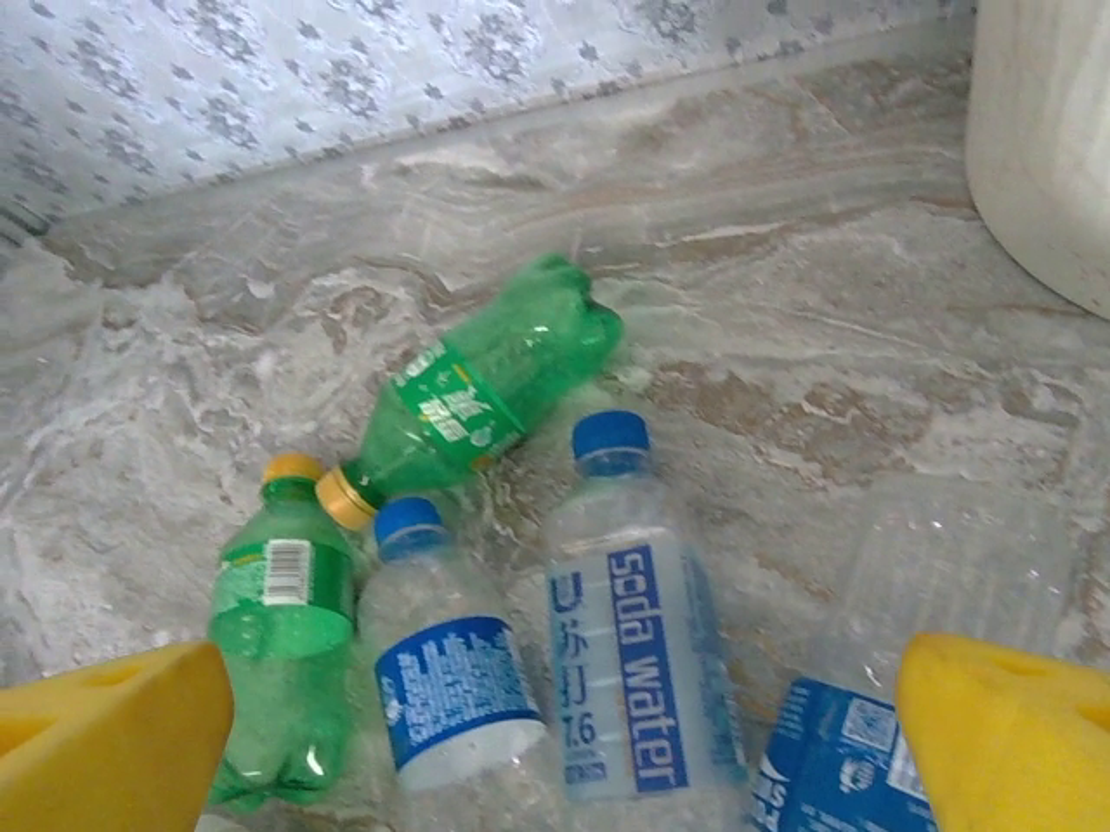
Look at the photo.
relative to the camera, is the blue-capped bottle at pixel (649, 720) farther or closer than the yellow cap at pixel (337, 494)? closer
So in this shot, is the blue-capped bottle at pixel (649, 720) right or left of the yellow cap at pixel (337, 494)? right
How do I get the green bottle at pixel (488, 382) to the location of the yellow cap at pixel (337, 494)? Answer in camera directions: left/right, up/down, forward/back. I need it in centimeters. left: 7.1, down: 5.1, forward: 1.5
